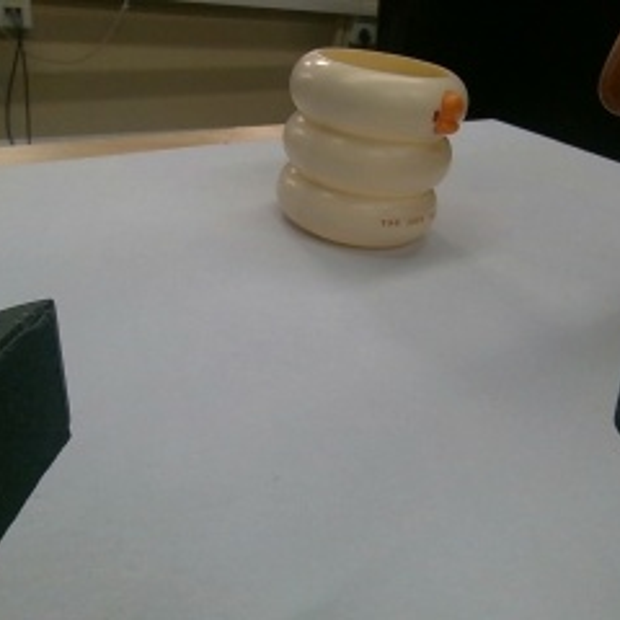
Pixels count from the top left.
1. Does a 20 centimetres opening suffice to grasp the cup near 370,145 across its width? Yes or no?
yes
